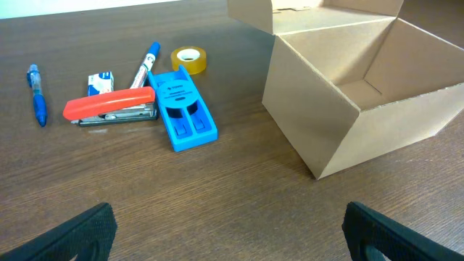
In OpenGL-style texture coordinates with v = 0 at the bottom of the image, which has the greater v, the yellow tape roll or the stapler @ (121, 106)?
A: the yellow tape roll
B: the stapler
A
Which side of centre would the stapler appear on in a copy of this photo wrongly mirrored left-to-right twice, left or right?
A: left
B: right
A
Relative to the stapler, is a leftward gripper move in the camera view a move toward or away from it?
A: away from
B: toward
B
Hand placement for shoving the yellow tape roll away from the gripper: left or right side of it, from the camera's view?
A: right
B: left
A
